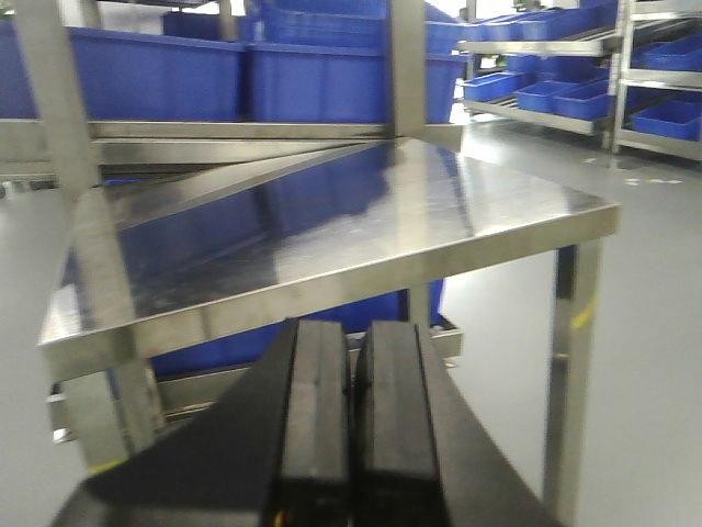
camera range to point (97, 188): 848 millimeters
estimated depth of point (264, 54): 1015 millimeters
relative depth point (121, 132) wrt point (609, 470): -457 millimeters
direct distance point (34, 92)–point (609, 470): 1486 millimeters
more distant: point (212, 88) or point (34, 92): point (212, 88)
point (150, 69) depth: 978 millimeters
